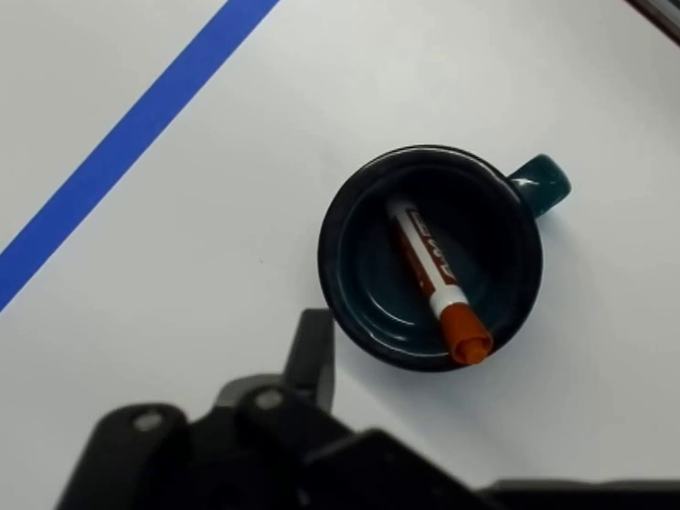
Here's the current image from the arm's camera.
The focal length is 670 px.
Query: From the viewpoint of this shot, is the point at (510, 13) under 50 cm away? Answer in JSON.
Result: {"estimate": true}
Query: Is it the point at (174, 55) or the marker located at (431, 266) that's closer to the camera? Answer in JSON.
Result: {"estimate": "marker located at (431, 266)"}
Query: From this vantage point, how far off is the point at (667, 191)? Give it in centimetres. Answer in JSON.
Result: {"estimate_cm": 37.9}
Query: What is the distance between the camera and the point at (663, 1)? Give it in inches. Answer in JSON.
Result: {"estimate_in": 14.6}
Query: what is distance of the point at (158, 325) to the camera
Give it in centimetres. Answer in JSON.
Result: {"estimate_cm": 40.6}
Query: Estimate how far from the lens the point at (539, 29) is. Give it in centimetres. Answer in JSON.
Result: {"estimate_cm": 38.9}
